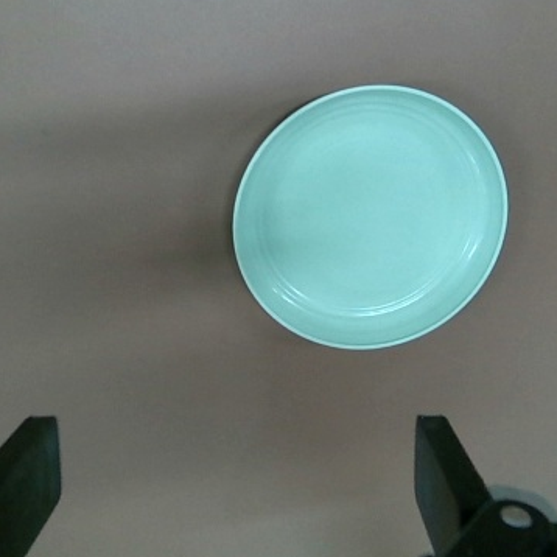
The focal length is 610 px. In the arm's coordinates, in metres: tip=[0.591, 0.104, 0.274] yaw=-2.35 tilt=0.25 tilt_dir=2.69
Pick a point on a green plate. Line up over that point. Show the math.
Green plate: at (371, 206)
Going straight down, the gripper lands at: (228, 164)
Gap right in the image ≈ 0.103 m
Gap up in the image ≈ -0.036 m
Image right, in the arm's axes = (cos(yaw), sin(yaw)) = (cos(-2.35), sin(-2.35)) = (-0.703, -0.711)
Image up, in the arm's axes = (-sin(yaw), cos(yaw)) = (0.711, -0.703)
Move = gap right × image right + gap up × image up = 0.103 × (-0.703, -0.711) + (-0.036) × (0.711, -0.703) = (-0.098, -0.048) m
New position = tip + move = (0.591, 0.104) + (-0.098, -0.048) = (0.493, 0.056) m
Distance to move = √((-0.098)² + (-0.048)²) = 0.109 m
Lined up before the move (within 0.02 m)? 0.109 ≥ 0.02, so no
